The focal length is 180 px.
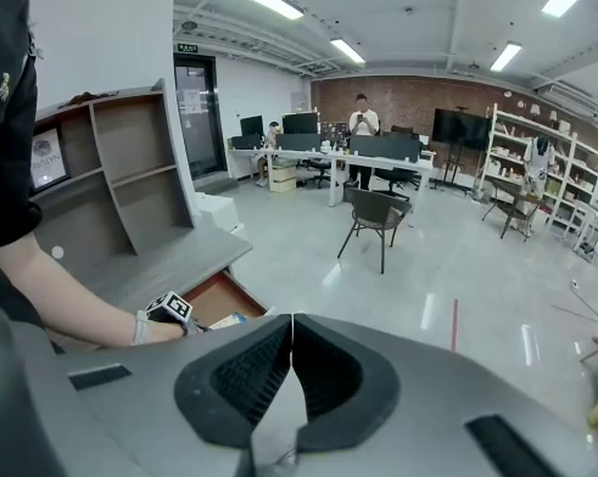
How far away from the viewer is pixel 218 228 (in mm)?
749

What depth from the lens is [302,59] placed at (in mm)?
3287

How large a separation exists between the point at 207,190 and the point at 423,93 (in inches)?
211.73

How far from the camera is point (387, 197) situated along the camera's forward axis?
1.18 meters

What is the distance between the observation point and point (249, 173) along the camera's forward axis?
426.3 centimetres

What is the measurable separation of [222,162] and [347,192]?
2741 millimetres

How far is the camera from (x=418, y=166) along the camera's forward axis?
176.9 cm

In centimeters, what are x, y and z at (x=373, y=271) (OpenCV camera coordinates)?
(64.6, 29.6, 154.8)

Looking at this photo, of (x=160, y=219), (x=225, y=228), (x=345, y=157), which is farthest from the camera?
(x=345, y=157)

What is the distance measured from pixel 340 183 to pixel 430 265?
181.8 cm

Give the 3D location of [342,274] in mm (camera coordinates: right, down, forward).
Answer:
(371, 305, 1534)

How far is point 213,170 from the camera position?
357.6 cm

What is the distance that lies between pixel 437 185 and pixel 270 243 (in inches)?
167.95

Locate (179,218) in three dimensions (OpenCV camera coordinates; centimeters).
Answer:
(-56.7, -8.9, 77.4)

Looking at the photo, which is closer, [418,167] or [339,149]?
[418,167]

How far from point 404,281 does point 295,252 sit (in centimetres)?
102.6

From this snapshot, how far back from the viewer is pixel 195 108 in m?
2.71

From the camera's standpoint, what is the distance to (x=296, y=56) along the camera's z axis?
314.0 cm

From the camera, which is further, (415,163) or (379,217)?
(415,163)

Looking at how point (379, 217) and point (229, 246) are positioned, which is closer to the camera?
point (229, 246)

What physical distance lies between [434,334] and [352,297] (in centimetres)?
62.5

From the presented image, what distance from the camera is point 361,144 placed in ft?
6.71

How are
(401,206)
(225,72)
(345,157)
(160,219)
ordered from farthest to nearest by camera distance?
1. (225,72)
2. (345,157)
3. (401,206)
4. (160,219)
